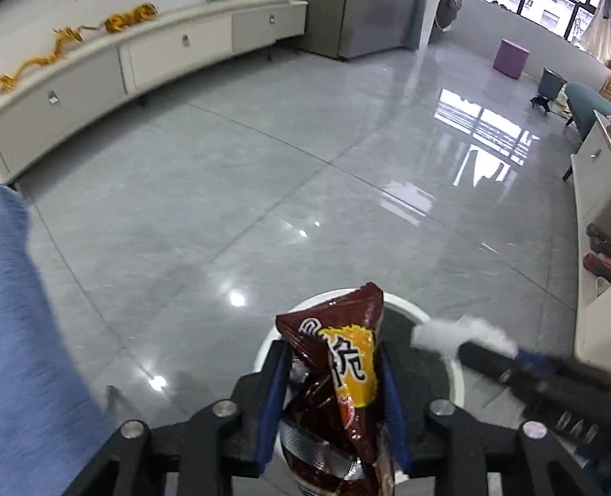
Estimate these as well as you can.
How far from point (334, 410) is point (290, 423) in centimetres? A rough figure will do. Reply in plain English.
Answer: 2 centimeters
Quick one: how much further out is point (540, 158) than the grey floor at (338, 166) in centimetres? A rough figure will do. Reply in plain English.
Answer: Around 28 centimeters, I think.
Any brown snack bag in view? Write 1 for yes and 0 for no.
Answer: 1
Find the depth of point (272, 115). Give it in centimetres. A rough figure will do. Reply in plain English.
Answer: Depth: 123 centimeters.
